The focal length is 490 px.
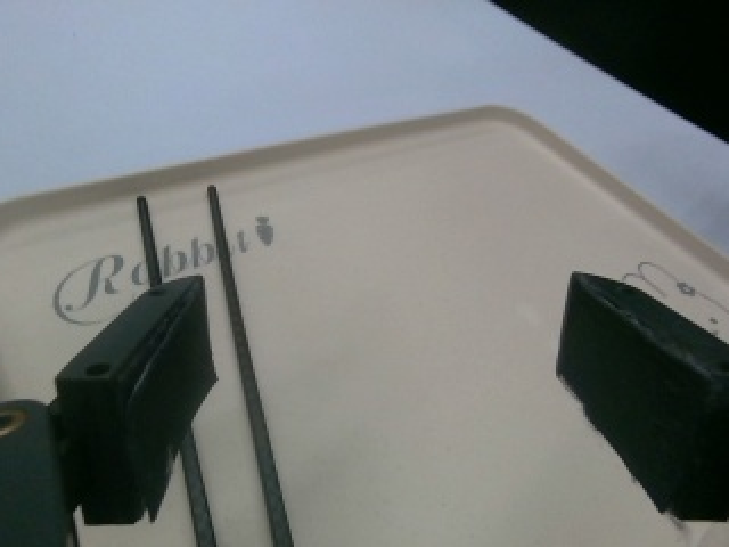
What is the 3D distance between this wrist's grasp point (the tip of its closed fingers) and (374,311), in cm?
10.8

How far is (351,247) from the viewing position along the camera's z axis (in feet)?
0.804

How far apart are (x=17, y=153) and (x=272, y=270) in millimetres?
137

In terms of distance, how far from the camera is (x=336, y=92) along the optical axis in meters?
0.355

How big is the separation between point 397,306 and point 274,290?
56 mm

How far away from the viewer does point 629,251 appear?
0.313 metres

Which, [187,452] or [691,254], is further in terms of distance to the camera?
[691,254]

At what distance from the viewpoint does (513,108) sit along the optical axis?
385mm

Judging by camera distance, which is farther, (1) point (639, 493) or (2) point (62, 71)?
(2) point (62, 71)

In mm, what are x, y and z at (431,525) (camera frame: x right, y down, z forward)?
(22, 84, 165)

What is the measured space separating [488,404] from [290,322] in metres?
0.088

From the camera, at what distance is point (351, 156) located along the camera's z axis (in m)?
0.298

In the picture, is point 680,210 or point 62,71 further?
point 680,210

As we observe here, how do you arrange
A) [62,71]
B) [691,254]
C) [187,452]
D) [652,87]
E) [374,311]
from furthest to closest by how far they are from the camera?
1. [652,87]
2. [691,254]
3. [62,71]
4. [374,311]
5. [187,452]

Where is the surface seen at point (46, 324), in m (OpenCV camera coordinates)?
(-0.116, 0.019, 0.172)

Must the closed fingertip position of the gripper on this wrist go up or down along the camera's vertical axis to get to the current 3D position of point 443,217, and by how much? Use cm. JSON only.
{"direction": "up", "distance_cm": 3.8}

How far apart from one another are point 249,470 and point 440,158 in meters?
0.234

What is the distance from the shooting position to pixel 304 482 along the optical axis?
16.2cm

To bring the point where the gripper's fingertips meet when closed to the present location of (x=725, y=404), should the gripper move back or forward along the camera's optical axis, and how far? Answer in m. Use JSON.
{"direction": "back", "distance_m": 0.046}

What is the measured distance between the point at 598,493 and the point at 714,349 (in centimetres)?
14.4

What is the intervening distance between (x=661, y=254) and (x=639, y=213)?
3.5 centimetres

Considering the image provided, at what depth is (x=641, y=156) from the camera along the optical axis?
0.424m

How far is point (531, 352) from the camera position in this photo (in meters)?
0.232

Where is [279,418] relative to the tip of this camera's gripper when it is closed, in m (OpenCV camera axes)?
(-0.034, 0.045, 0.061)

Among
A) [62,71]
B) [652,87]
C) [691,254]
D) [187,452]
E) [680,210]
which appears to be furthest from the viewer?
[652,87]

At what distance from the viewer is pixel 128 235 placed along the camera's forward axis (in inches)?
8.27

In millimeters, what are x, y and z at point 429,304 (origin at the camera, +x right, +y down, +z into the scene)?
(30, 14, 234)
